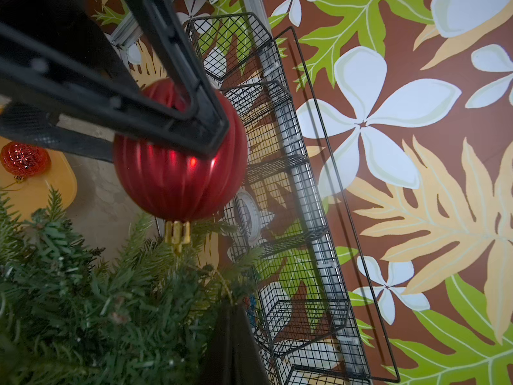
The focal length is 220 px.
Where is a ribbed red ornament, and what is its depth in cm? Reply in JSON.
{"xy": [176, 177], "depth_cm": 7.7}
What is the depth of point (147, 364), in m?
0.098
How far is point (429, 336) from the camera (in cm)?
32.3
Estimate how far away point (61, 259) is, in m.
0.115
